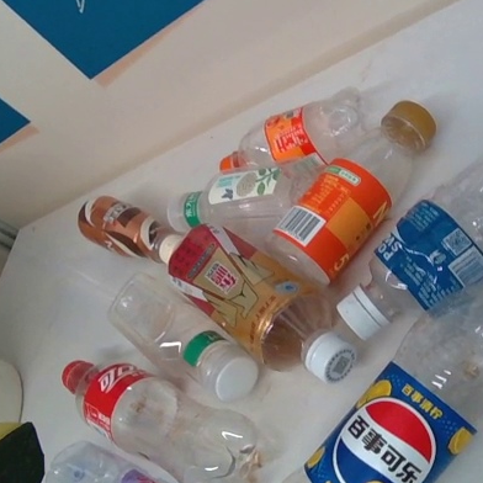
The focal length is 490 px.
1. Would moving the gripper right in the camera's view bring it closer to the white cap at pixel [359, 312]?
yes
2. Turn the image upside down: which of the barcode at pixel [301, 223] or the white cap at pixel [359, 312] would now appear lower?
the barcode
